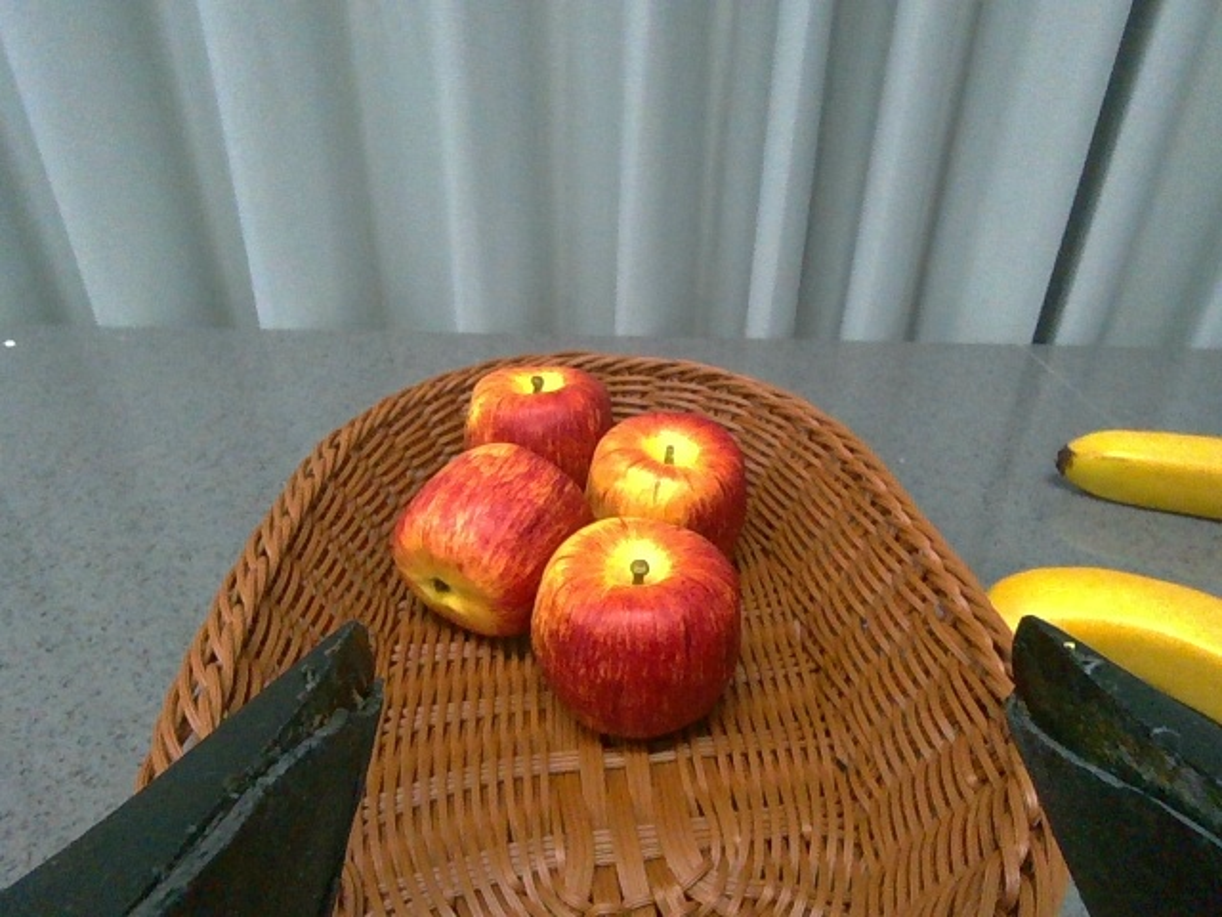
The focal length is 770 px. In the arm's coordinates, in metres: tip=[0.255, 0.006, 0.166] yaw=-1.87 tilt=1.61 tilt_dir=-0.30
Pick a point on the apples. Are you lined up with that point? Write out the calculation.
Apples: pixel (636, 621)
Where the gripper would land, going straight down: below the image
Error right in the image: about 0.000 m
Error up in the image: about 0.098 m
Image right, in the arm's axes = (cos(yaw), sin(yaw)) = (cos(-1.87), sin(-1.87)) = (-0.295, -0.956)
Image up, in the arm's axes = (-sin(yaw), cos(yaw)) = (0.956, -0.295)
Move = error right * image right + error up * image up = 0.000 * (-0.295, -0.956) + 0.098 * (0.956, -0.295) = (0.094, -0.029) m
Goal = tip + move = (0.255, 0.006) + (0.094, -0.029) = (0.349, -0.023) m
Length of the move = sqrt(0.094^2 + (-0.029)^2) = 0.098 m
Lined up (within 0.02 m)? 0.098 >= 0.02, so no
